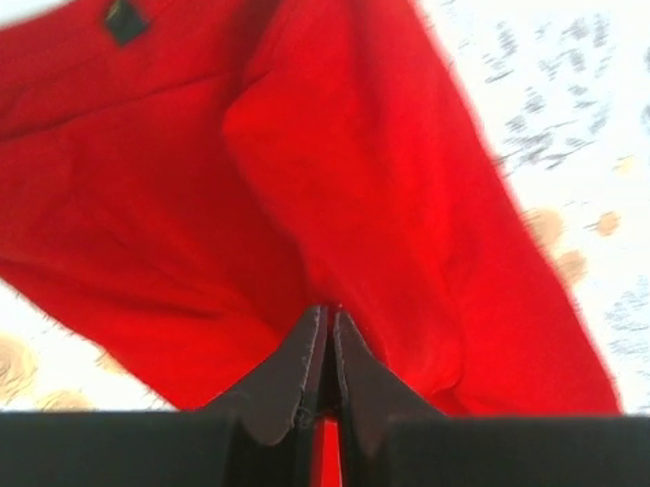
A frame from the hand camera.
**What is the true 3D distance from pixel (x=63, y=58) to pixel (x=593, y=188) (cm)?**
29.2

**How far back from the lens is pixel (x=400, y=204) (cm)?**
27.1

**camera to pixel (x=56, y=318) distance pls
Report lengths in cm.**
24.4

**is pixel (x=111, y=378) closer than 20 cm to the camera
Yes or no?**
no

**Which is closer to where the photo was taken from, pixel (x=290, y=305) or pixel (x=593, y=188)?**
pixel (x=290, y=305)

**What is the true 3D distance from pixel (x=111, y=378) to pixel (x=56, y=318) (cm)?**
5.0

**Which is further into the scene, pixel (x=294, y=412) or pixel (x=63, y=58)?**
pixel (x=63, y=58)

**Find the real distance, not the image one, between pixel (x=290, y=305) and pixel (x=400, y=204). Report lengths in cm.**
7.7

